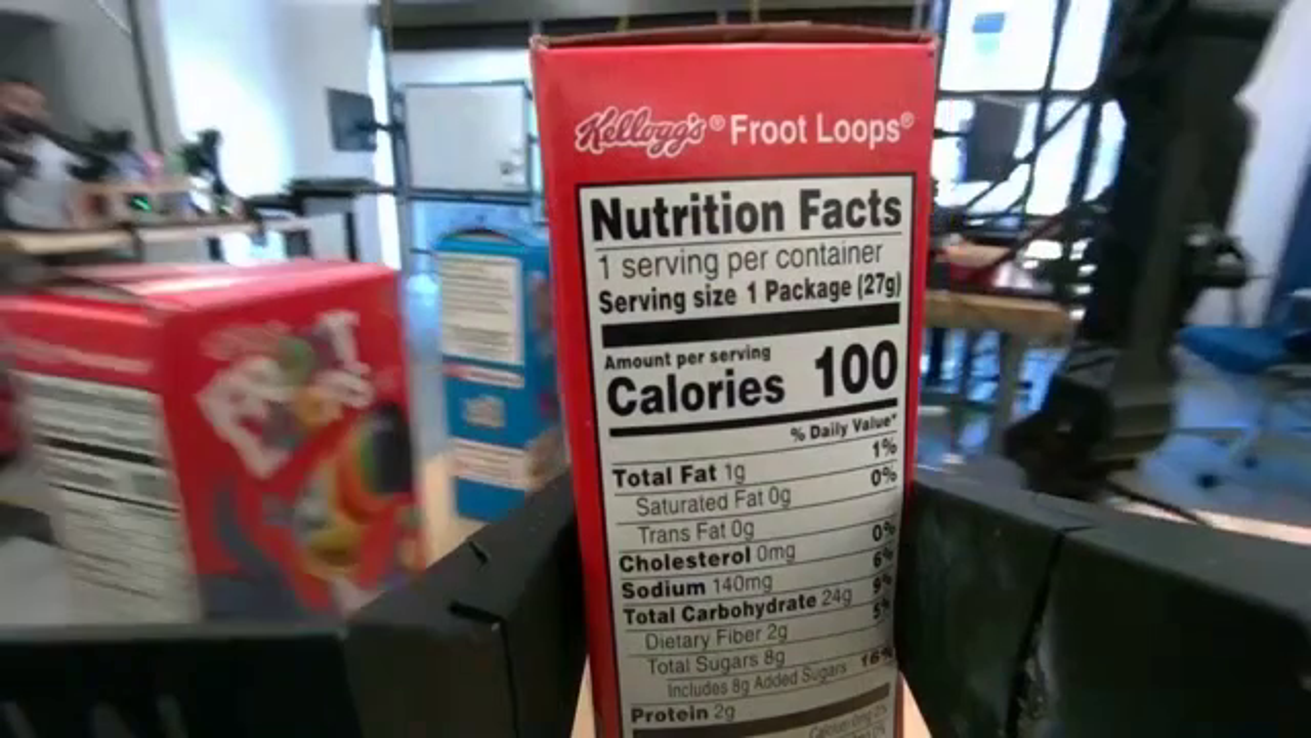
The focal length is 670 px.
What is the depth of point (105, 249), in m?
2.441
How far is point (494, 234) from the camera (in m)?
0.256
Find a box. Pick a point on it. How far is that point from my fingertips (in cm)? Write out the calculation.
Where the fingertips would meet: at (723, 491), depth ≈ 11.0 cm
Box: at (748, 370), depth ≈ 7.7 cm
Ahead = object depth - fingertip depth = 7.7 - 11.0 = -3.3 cm
Right of the fingertips ≈ 0.0 cm
Down from the fingertips ≈ -2.0 cm
Total distance = √(ahead² + right² + down²) = √((-3.3)² + 0.0² + (-2.0)²) = 3.9 cm
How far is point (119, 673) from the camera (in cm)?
3.5
